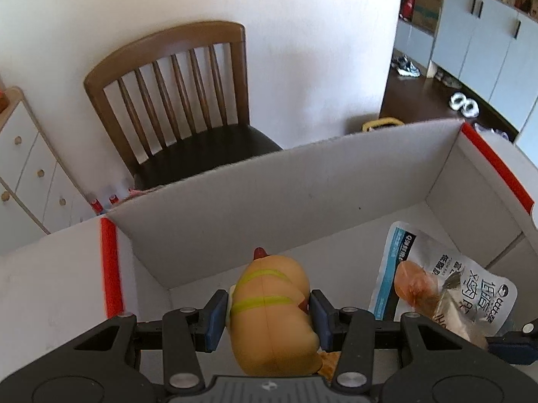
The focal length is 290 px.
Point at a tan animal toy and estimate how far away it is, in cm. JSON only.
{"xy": [274, 339], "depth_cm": 11.2}
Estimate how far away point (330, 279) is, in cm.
23.1
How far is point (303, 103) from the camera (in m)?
0.988
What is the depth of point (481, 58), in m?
1.328
